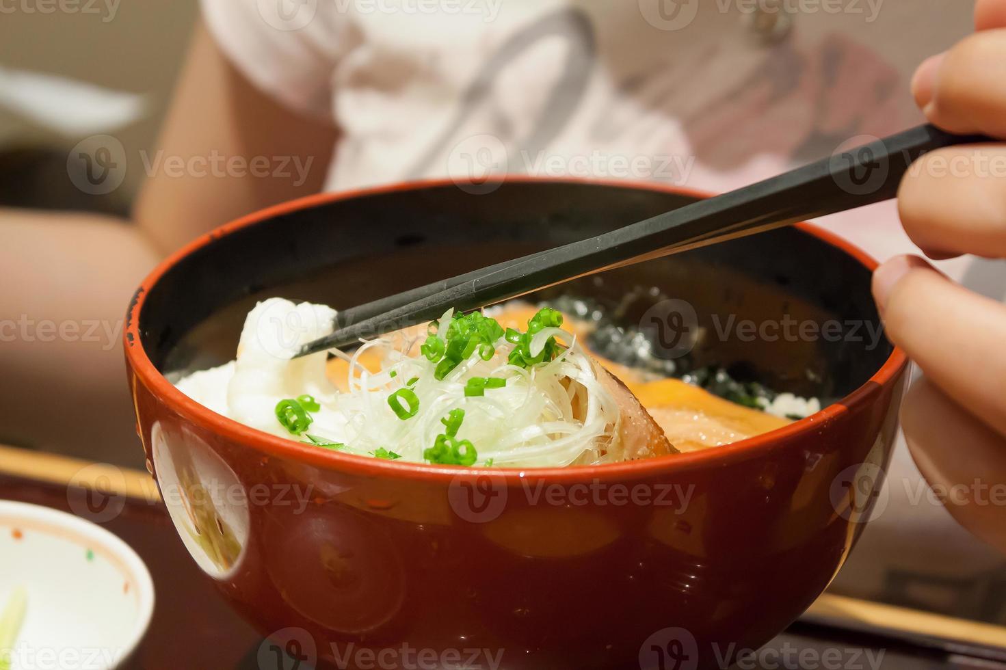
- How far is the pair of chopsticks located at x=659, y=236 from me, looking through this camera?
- 23.7 centimetres
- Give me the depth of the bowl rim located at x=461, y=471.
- 21.2 centimetres
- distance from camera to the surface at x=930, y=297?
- 21.7 centimetres
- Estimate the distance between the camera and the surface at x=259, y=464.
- 22.4 centimetres
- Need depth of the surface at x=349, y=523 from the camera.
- 22.2 centimetres
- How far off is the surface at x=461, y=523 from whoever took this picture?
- 21.6 centimetres
